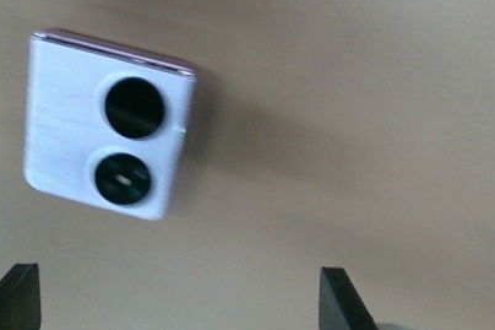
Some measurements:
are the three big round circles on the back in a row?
There are only two.
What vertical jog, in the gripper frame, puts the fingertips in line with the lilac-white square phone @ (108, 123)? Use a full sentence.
In the tool frame, the up-or-down offset from the tool line to the lilac-white square phone @ (108, 123) is 4.5 centimeters up.
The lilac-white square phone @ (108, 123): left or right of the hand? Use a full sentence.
From the hand's current position, the lilac-white square phone @ (108, 123) is to the left.
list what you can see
A pale, squarish folded phone and two dark gripper tips at the bottom edge.
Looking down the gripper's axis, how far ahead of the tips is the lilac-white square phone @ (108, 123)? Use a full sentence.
Depth-wise, along the approach, the lilac-white square phone @ (108, 123) lies in front of the fingers by 6.0 centimeters.
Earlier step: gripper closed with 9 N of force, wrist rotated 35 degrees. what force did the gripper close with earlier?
9 N
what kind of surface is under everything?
A plain tan or beige surface.
